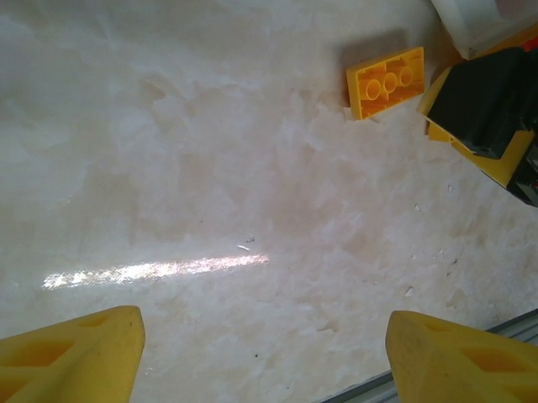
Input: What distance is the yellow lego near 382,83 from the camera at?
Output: 21.7 cm
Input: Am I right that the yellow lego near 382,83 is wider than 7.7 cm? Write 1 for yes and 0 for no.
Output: 0
